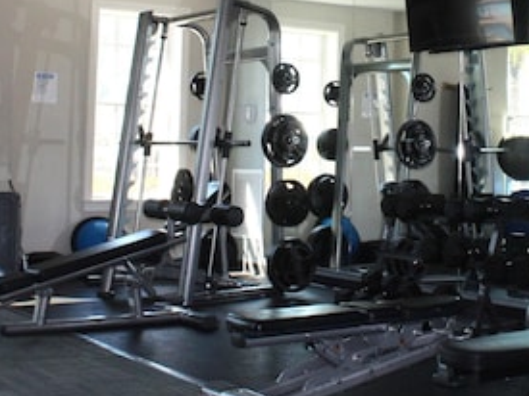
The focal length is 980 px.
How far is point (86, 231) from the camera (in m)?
7.148
